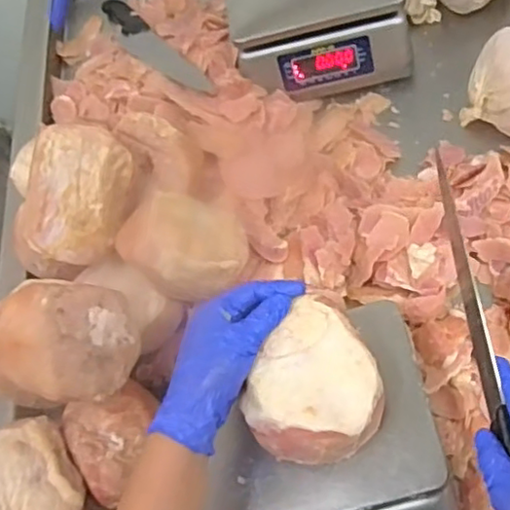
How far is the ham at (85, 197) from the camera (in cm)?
70.4
